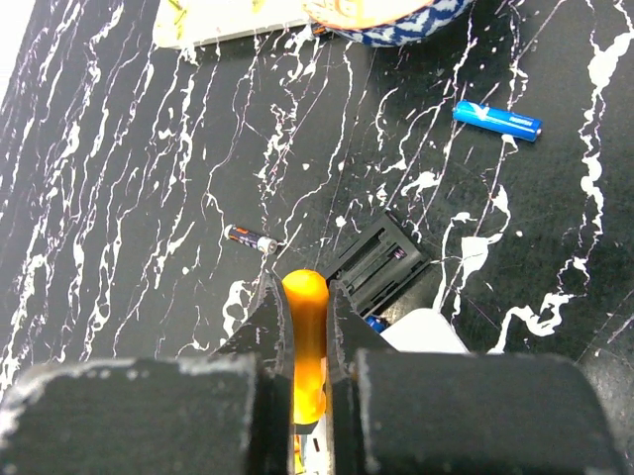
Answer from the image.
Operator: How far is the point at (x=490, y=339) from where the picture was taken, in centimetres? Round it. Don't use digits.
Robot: nineteen centimetres
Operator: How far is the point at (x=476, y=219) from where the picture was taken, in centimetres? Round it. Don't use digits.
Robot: twenty centimetres
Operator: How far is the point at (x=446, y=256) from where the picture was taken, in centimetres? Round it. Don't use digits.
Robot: twenty centimetres
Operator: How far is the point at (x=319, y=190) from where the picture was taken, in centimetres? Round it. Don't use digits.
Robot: twenty-five centimetres
